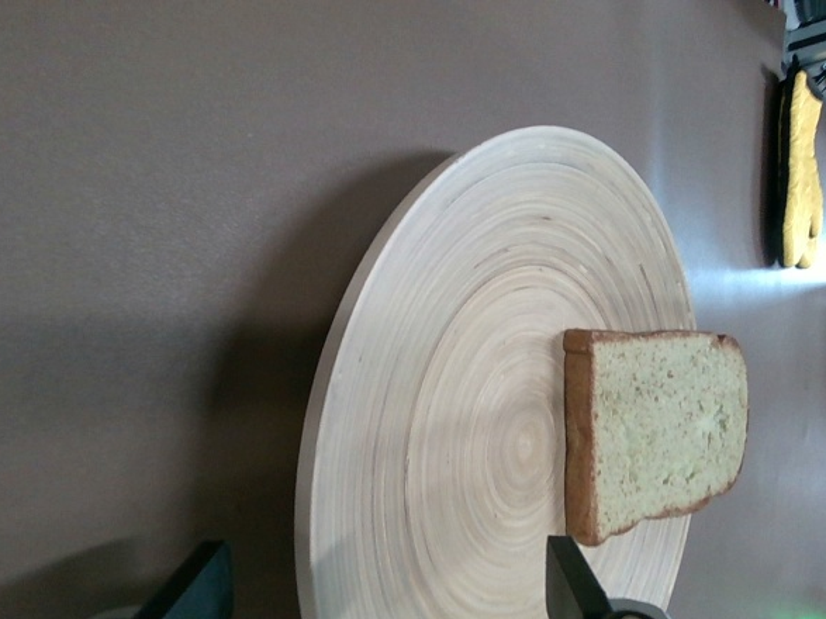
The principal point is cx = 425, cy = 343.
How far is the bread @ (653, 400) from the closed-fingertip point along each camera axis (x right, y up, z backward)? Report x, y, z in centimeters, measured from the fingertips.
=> 14.1, 3.0, -14.7
